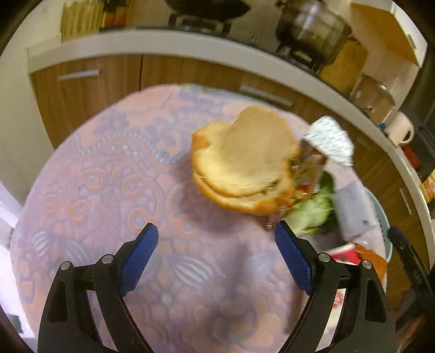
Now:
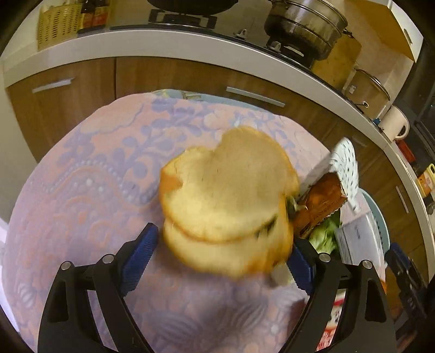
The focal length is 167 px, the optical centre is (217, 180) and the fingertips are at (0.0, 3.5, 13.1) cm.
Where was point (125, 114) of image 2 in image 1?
[155, 100]
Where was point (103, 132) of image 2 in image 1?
[137, 112]
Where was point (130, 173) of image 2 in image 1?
[161, 143]
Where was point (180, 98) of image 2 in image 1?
[202, 91]
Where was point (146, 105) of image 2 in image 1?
[173, 94]
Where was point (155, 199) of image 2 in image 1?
[183, 161]
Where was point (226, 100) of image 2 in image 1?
[241, 96]
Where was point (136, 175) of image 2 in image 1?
[166, 145]
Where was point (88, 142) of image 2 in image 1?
[123, 118]
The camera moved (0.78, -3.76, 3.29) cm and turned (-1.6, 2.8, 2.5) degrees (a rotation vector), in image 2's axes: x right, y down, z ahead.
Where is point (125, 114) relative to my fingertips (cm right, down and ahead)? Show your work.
In image 1: (155, 100)
Lens distortion: too large to triangulate
Estimated depth ≈ 17.6 cm
Right of the camera ≈ -11.7 cm
Down from the camera ≈ -8.4 cm
From the fingertips = (right, down, depth) - fingertips = (-11.7, -8.4, 17.6) - (0.0, 3.5, 13.1) = (-11.7, -11.9, 4.5) cm
Between the fingers? no
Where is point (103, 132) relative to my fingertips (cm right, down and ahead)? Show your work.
In image 1: (137, 112)
Lens distortion: too large to triangulate
Estimated depth ≈ 15.5 cm
Right of the camera ≈ -13.1 cm
Down from the camera ≈ -5.5 cm
From the fingertips = (right, down, depth) - fingertips = (-13.1, -5.5, 15.5) - (0.0, 3.5, 13.1) = (-13.1, -9.0, 2.4) cm
Between the fingers? no
